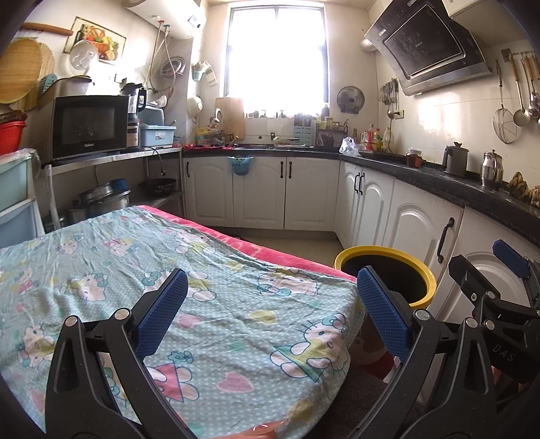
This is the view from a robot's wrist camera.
**Question:** Guess how far point (x=334, y=222) is from the lens.
[1] 92 cm
[2] 301 cm
[3] 166 cm
**Answer:** [3]

**Question:** Could you estimate how much farther point (x=300, y=114) is from the camera than point (x=262, y=293)?
[1] 161 cm
[2] 101 cm
[3] 40 cm
[4] 63 cm
**Answer:** [1]

**Question:** does point (x=274, y=347) sit closer to the lens than point (x=179, y=314) does
[1] Yes
[2] No
**Answer:** [1]

**Question:** What's the camera depth reading for point (x=132, y=72)?
[1] 79 cm
[2] 112 cm
**Answer:** [2]

**Question:** What's the 3D distance point (x=179, y=314) to point (x=300, y=114)?
[1] 338 cm
[2] 208 cm
**Answer:** [2]

